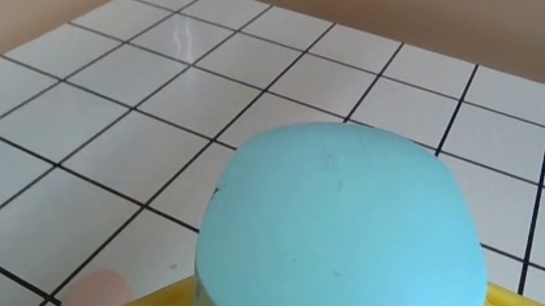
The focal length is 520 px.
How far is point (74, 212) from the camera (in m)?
0.42
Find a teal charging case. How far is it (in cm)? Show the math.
Position in the image: (340, 289)
Edges: (197, 276), (485, 276)
Apparent span = 485 - 197 = 288 px
Physical span ≈ 3.6 cm
Depth = focal length · physical span / apparent span = 520 · 3.6 / 288 = 6.5 cm
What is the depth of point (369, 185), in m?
0.08
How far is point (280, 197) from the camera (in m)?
0.07
